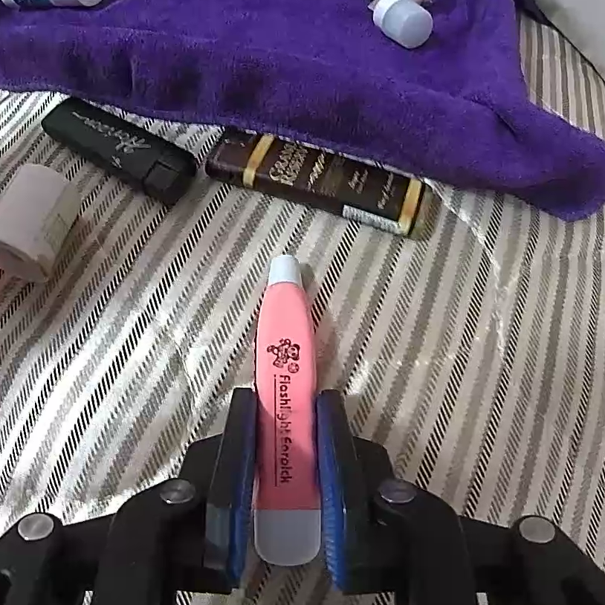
distance from camera to the purple towel: 0.146 meters
width across the pink earpick pen: 0.014 meters
lens-to-pink earpick pen distance: 0.121 meters
